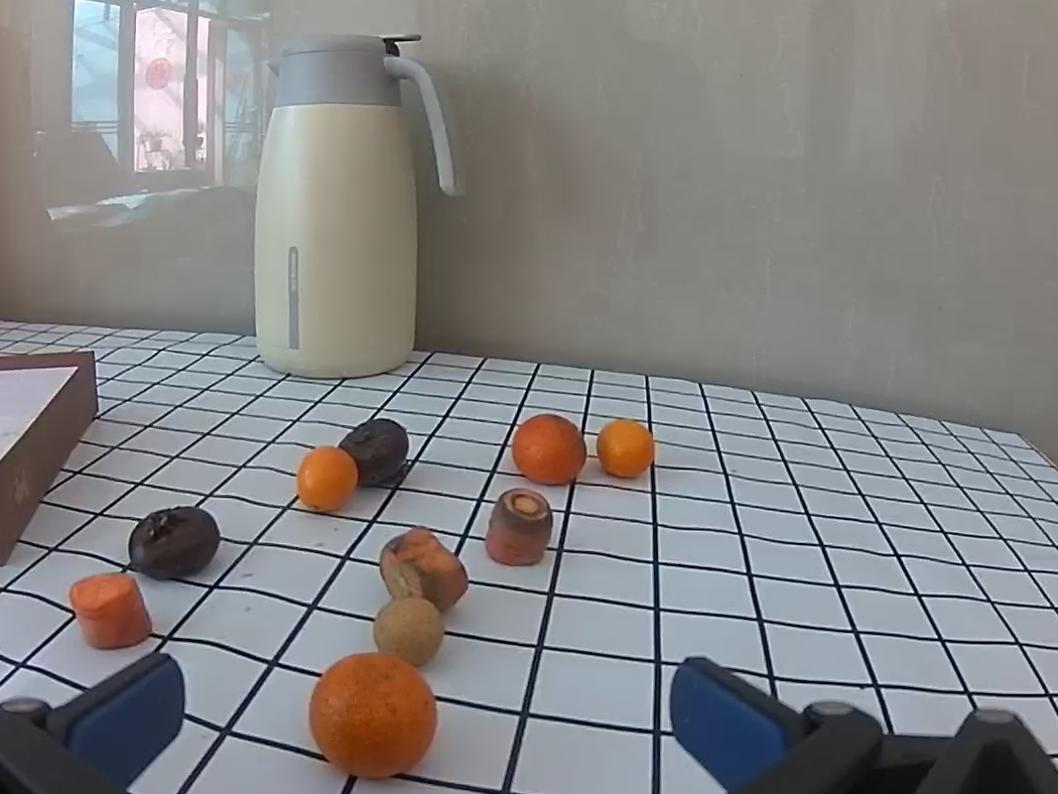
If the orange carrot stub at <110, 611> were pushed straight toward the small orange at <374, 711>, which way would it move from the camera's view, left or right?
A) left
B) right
B
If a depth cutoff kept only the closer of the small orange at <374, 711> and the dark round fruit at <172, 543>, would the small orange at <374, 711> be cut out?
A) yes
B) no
B
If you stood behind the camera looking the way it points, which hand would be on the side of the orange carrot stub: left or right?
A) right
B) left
B
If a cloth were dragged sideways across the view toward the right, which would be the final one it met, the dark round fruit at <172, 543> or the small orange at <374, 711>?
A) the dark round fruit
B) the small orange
B
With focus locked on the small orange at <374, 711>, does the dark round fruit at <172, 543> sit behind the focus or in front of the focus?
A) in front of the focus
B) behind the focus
B
